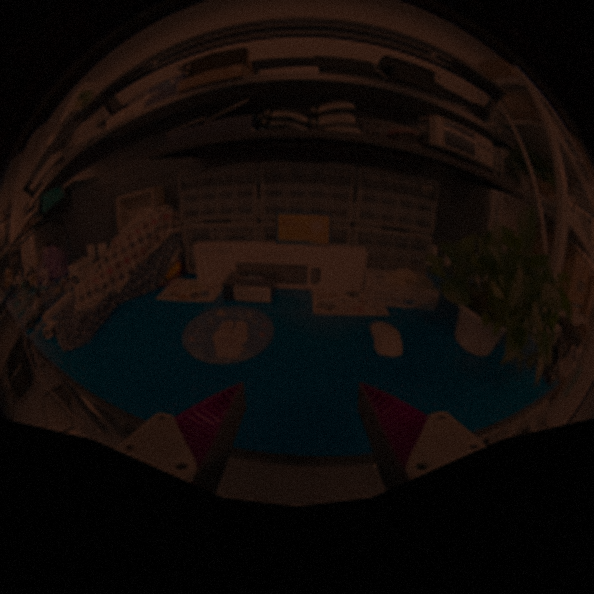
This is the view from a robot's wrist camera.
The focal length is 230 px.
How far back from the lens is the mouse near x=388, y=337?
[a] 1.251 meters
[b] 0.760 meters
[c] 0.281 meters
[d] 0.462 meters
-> d
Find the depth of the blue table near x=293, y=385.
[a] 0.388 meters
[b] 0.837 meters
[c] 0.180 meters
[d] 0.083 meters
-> a
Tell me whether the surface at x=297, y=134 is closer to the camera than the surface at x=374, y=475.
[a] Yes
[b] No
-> a
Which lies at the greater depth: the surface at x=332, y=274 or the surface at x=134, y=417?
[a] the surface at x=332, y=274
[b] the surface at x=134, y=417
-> a
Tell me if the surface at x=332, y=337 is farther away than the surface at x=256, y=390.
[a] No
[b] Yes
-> b
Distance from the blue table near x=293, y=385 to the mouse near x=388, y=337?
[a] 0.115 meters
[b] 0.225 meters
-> b
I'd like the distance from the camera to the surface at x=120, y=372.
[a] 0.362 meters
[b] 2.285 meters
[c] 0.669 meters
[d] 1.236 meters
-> a
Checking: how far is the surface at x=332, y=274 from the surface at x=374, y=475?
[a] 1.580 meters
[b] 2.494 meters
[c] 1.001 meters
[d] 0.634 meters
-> c
